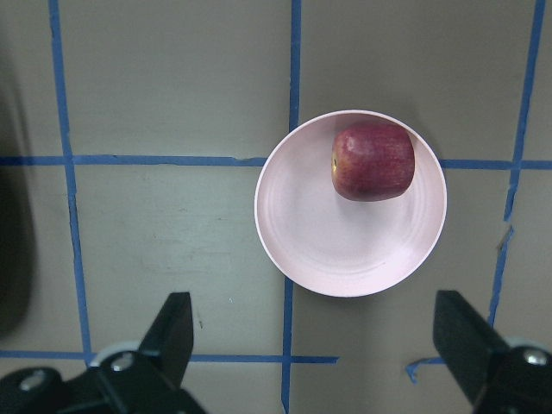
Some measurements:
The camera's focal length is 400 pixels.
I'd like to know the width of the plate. Probably around 19.6 centimetres.
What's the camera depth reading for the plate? I'd say 44.3 centimetres.
